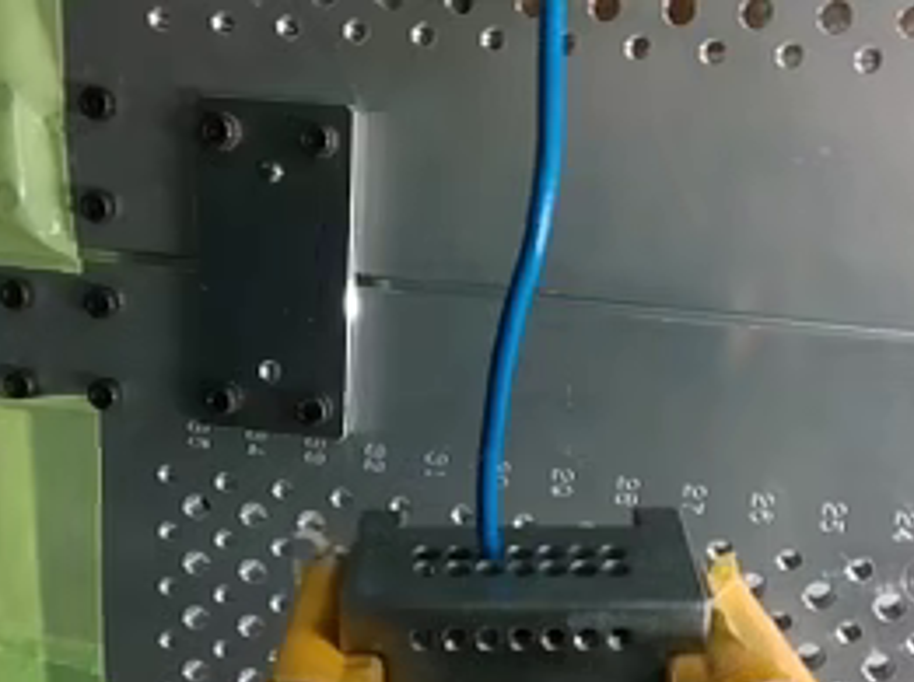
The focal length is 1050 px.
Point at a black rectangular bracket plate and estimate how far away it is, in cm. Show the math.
Location: (271, 159)
Edge pixels: (266, 427), (273, 102)
Size in pixels = √((273 - 266)² + (427 - 102)²) = 325 px
Physical size ≈ 9.7 cm
Depth = focal length · physical size / size in pixels = 1050 · 9.7 / 325 = 31.3 cm
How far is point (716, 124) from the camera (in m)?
0.287
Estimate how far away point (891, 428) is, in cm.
29.8
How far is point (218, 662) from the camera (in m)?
0.363
